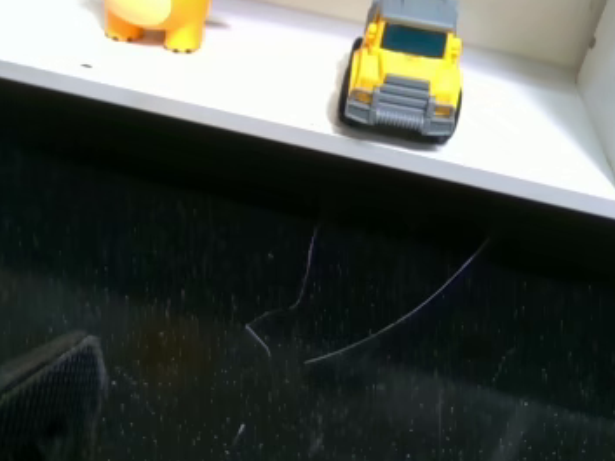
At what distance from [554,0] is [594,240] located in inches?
7.18

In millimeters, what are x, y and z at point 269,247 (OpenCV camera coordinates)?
(-24, 11, 372)

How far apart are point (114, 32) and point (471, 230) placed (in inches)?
10.99

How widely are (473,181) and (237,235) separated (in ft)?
0.526

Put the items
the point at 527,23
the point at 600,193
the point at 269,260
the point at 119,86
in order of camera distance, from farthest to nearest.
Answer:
the point at 527,23, the point at 269,260, the point at 119,86, the point at 600,193

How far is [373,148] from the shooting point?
29.5 centimetres

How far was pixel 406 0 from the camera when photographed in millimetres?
282

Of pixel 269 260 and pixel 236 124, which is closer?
pixel 236 124

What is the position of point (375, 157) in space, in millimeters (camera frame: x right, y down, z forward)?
(37, -39, 299)

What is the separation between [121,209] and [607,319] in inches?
12.82

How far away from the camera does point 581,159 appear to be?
30.6 cm

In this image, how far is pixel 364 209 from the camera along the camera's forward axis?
1.360 ft

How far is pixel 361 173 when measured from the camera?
0.453 metres

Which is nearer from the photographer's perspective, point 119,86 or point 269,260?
point 119,86

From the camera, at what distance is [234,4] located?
44.6 cm

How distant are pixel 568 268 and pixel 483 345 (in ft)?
0.363

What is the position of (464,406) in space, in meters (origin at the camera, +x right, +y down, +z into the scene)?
(0.080, 0.090, 0.288)

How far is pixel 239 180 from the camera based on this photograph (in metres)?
0.427

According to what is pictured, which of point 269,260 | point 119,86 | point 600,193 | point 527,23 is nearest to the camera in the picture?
point 600,193

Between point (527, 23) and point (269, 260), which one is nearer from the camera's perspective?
point (269, 260)

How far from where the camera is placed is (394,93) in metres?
0.271

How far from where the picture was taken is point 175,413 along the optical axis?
0.267 m

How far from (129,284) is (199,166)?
0.133 metres
